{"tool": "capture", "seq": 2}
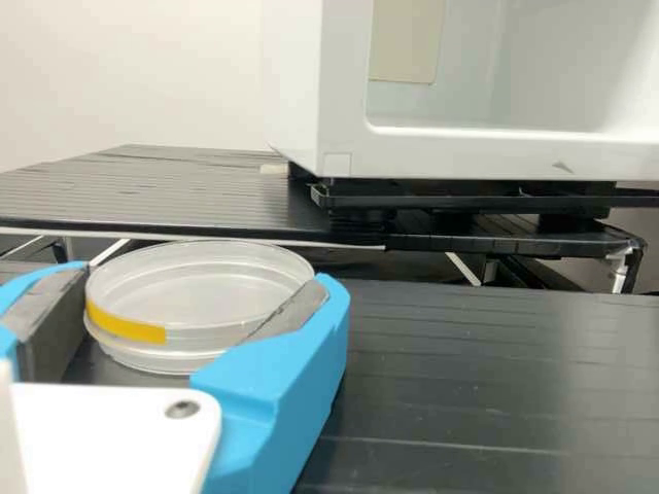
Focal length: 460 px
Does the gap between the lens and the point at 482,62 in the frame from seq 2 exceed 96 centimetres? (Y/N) N
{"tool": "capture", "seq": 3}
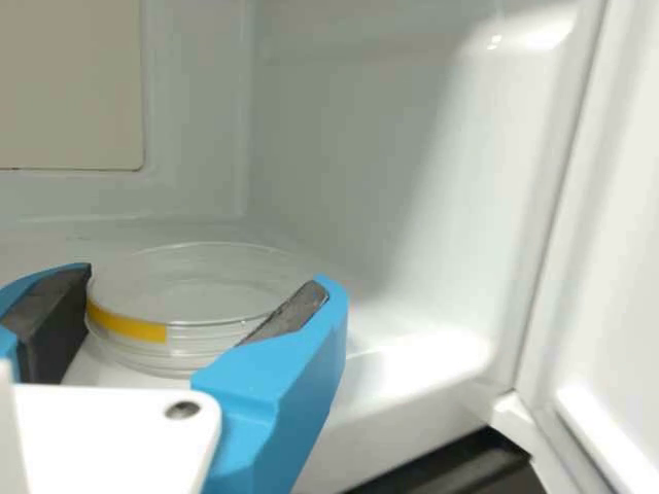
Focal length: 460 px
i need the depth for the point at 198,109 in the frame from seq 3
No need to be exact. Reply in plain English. The distance between the lens and the point at 198,109 in the frame from seq 3 is 36 centimetres.
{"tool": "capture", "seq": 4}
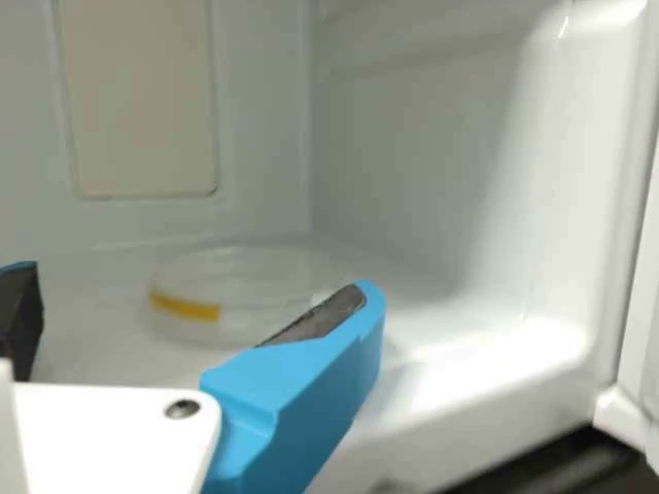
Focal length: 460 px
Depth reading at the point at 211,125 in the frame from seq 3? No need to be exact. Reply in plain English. The camera sees the point at 211,125 in the frame from seq 3 at a depth of 37 centimetres.
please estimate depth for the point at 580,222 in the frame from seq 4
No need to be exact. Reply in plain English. Looking through the camera, the point at 580,222 in the frame from seq 4 is about 20 centimetres away.
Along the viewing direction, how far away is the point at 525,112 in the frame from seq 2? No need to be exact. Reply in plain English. Looking through the camera, the point at 525,112 in the frame from seq 2 is about 58 centimetres away.
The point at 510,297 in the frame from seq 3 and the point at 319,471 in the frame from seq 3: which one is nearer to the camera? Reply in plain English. Of the point at 510,297 in the frame from seq 3 and the point at 319,471 in the frame from seq 3, nearest the camera position is the point at 319,471 in the frame from seq 3.
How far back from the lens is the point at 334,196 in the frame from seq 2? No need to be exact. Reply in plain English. The point at 334,196 in the frame from seq 2 appears at a camera distance of 38 centimetres.
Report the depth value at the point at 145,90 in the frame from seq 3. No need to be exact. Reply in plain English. The camera is separated from the point at 145,90 in the frame from seq 3 by 33 centimetres.
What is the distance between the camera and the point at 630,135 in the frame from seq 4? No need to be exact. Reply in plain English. Along the camera's viewing axis, the point at 630,135 in the frame from seq 4 is 18 centimetres out.
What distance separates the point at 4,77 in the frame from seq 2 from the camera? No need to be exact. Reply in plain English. The point at 4,77 in the frame from seq 2 lies at roughly 95 centimetres from the camera.
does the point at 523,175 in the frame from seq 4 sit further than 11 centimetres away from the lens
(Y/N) Y
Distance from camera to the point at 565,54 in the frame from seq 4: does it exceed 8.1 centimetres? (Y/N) Y
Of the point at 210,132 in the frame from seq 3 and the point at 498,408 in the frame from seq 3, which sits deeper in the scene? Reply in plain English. Of the point at 210,132 in the frame from seq 3 and the point at 498,408 in the frame from seq 3, the one sitting further away is the point at 210,132 in the frame from seq 3.
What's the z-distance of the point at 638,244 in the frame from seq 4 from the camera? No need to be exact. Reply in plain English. The point at 638,244 in the frame from seq 4 appears at a camera distance of 19 centimetres.
